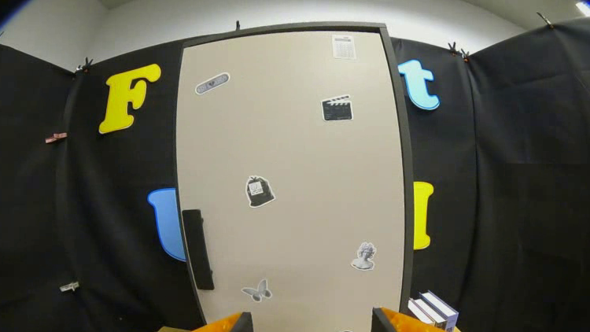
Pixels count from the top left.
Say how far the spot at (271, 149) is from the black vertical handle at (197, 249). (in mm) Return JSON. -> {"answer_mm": 225}
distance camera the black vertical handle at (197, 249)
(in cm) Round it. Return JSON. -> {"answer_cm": 39}
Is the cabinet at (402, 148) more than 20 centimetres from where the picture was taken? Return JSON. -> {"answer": true}
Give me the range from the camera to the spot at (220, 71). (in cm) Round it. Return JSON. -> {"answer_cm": 43}
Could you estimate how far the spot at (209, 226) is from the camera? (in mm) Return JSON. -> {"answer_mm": 400}
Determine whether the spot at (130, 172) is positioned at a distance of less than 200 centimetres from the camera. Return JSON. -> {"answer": true}
